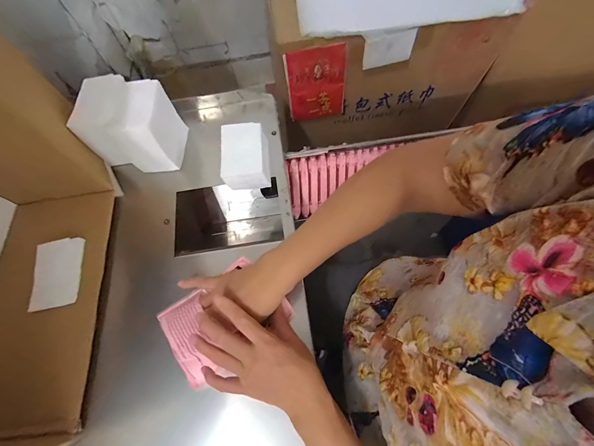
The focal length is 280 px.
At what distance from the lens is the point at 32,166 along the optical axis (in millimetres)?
396

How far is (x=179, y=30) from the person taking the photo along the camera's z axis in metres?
0.815

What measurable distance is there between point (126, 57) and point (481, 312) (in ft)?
3.508

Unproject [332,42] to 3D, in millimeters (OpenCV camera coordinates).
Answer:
(67, -341, 520)

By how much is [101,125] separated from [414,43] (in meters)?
0.587

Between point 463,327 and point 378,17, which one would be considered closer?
point 463,327

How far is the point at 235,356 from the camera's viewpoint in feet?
1.053

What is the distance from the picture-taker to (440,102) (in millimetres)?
708

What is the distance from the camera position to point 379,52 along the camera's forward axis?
0.562 metres

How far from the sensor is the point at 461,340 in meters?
0.211

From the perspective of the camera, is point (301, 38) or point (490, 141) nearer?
point (490, 141)

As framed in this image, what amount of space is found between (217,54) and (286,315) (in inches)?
34.99

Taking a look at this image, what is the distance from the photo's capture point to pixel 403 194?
31.3 centimetres

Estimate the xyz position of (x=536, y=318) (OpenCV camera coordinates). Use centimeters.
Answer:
(14.4, 5.8, 16.6)

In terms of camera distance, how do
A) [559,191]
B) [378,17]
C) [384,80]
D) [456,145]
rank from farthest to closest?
[378,17], [384,80], [456,145], [559,191]

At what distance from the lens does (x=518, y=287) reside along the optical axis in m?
0.185

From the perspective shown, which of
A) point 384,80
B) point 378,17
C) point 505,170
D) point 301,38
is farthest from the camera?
point 378,17

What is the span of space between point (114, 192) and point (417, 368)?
1.698 feet

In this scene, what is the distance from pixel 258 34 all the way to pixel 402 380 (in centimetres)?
97.3

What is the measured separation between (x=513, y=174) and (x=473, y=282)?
91 millimetres

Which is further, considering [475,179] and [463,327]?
[475,179]

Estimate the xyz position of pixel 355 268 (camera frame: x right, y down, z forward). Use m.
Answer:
(0.120, 0.094, 0.567)

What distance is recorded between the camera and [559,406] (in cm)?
14.1
